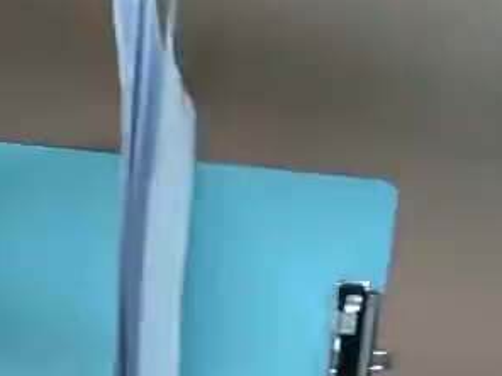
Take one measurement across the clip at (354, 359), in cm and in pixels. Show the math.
True size ≈ 3.7 cm
Endpoints: (331, 356), (388, 364)
Apparent size = √((388 − 331)² + (364 − 356)²) = 58 px
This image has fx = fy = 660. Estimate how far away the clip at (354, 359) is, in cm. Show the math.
Distance from the camera = focal length × true size ÷ apparent size = 660 × 3.7 ÷ 58 = 42.1 cm
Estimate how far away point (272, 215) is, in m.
0.39
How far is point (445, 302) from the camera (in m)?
0.41
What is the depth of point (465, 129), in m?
0.39
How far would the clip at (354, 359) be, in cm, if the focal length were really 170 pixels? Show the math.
Distance from the camera = focal length × true size ÷ apparent size = 170 × 3.7 ÷ 58 = 10.8 cm
